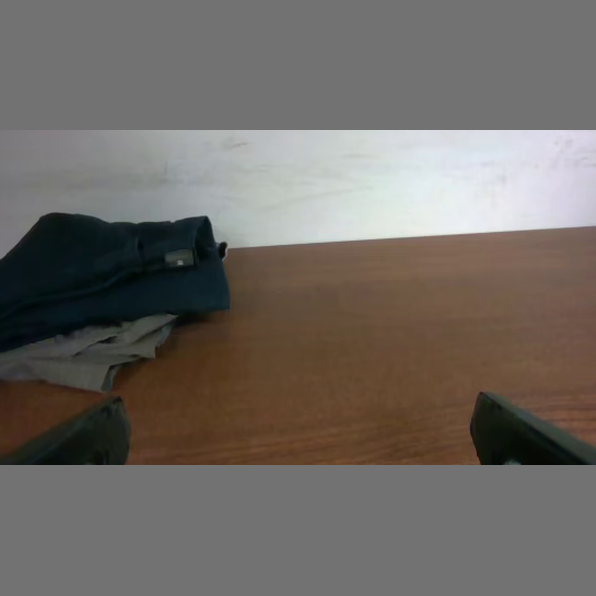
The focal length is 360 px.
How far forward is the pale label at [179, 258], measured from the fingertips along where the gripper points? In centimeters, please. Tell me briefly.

Approx. 29.1 centimeters.

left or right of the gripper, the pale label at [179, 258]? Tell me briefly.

Left, as far as I can tell.

